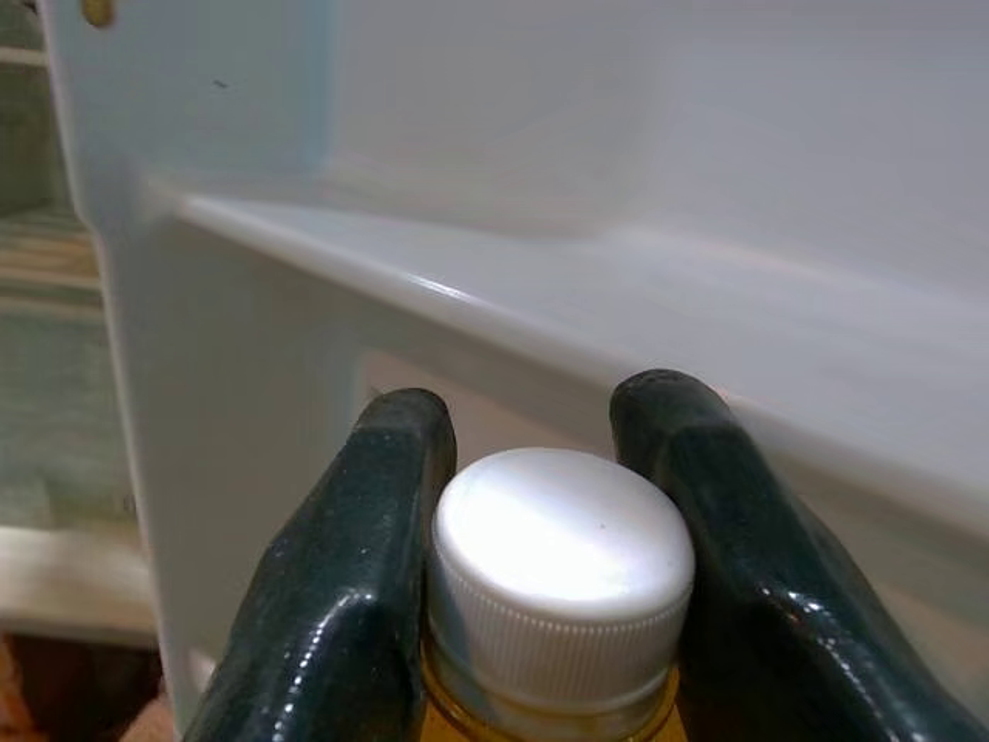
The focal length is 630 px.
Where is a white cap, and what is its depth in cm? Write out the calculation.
Pixel: (561, 557)
Edges: (429, 584), (684, 607)
Size in pixels = sqrt((684 - 429)^2 + (607 - 584)^2) = 256 px
Physical size: about 2.5 cm
Depth = focal length * physical size / size in pixels = 630 * 2.5 / 256 = 6.2 cm
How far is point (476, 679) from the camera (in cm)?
6.2
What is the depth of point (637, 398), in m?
0.092
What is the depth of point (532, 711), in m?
0.061
